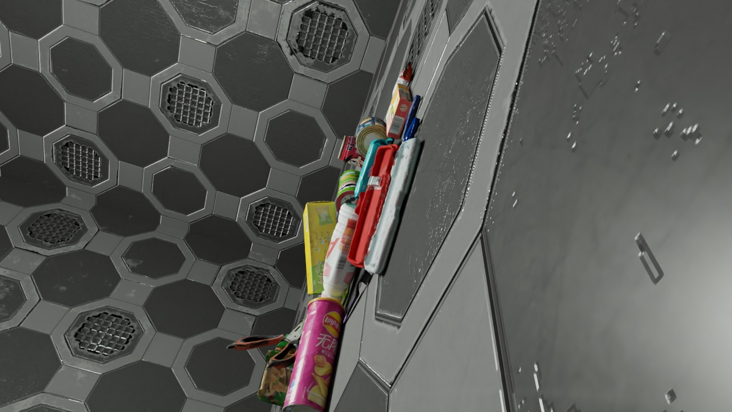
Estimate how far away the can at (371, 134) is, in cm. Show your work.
Opposite edges: (356, 147), (385, 122)
True size parallel to the image plane ~ 8.2 cm
Size in the image = sqrt((385 - 356)**2 + (147 - 122)**2) = 38 px
Focal length ~ 520 px
Distance = focal length * true size / size in the image = 520 * 8.2 / 38 = 112.2 cm
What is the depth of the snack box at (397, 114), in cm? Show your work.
Opposite edges: (405, 85), (390, 138)
True size parallel to the image plane ~ 11.0 cm
Size in the image = sqrt((405 - 390)**2 + (138 - 85)**2) = 55 px
Distance = focal length * true size / size in the image = 520 * 11.0 / 55 = 104.0 cm
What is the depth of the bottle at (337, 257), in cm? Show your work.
Opposite edges: (352, 203), (331, 298)
True size parallel to the image plane ~ 18.5 cm
Size in the image = sqrt((352 - 331)**2 + (298 - 203)**2) = 97 px
Distance = focal length * true size / size in the image = 520 * 18.5 / 97 = 99.2 cm
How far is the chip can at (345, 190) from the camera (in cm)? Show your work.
Opposite edges: (346, 170), (338, 212)
True size parallel to the image plane ~ 10.6 cm
Size in the image = sqrt((346 - 338)**2 + (212 - 170)**2) = 43 px
Distance = focal length * true size / size in the image = 520 * 10.6 / 43 = 128.2 cm
